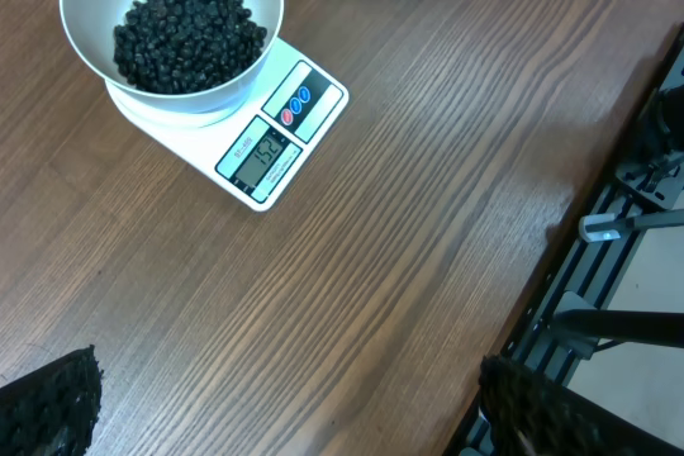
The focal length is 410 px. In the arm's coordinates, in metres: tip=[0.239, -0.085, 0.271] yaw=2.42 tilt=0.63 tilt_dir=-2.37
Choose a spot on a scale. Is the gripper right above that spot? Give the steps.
Scale: pixel (255, 141)
Spot straight below the gripper: (279, 317)
Gap right in the picture ≈ -0.026 m
Gap up in the picture ≈ 0.161 m
Picture right, in the arm's axes = (cos(yaw), sin(yaw)) = (cos(2.42), sin(2.42)) = (-0.751, 0.661)
Picture up, in the arm's axes = (-sin(yaw), cos(yaw)) = (-0.661, -0.751)
Move = gap right × picture right + gap up × picture up = -0.026 × (-0.751, 0.661) + 0.161 × (-0.661, -0.751) = (-0.087, -0.138) m
Target = tip + move = (0.239, -0.085) + (-0.087, -0.138) = (0.152, -0.223) m
Length of the move = √((-0.087)² + (-0.138)²) = 0.163 m
Lined up (within 0.02 m)? 0.163 ≥ 0.02, so no
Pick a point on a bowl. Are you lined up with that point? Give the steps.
Bowl: pixel (98, 20)
Spot straight below the gripper: (279, 317)
Gap right in the picture ≈ -0.157 m
Gap up in the picture ≈ 0.243 m
Picture right, in the arm's axes = (cos(yaw), sin(yaw)) = (cos(2.42), sin(2.42)) = (-0.751, 0.661)
Picture up, in the arm's axes = (-sin(yaw), cos(yaw)) = (-0.661, -0.751)
Move = gap right × picture right + gap up × picture up = -0.157 × (-0.751, 0.661) + 0.243 × (-0.661, -0.751) = (-0.043, -0.286) m
Target = tip + move = (0.239, -0.085) + (-0.043, -0.286) = (0.196, -0.371) m
Length of the move = √((-0.043)² + (-0.286)²) = 0.289 m
Lined up (within 0.02 m)? 0.289 ≥ 0.02, so no
